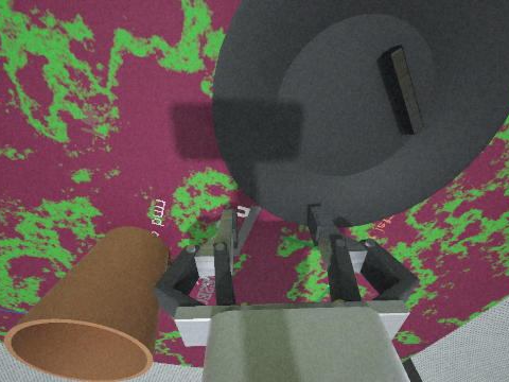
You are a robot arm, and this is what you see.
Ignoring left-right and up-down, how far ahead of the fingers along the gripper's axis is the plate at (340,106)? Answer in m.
About 0.016 metres
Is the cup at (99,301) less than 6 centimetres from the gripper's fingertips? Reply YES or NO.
NO
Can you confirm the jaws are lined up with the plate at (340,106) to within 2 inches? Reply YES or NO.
NO
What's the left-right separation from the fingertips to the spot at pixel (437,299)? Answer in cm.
17.7 centimetres to the right
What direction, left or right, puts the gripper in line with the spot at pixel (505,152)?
Right
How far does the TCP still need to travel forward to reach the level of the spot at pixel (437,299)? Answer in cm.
About 1.6 centimetres
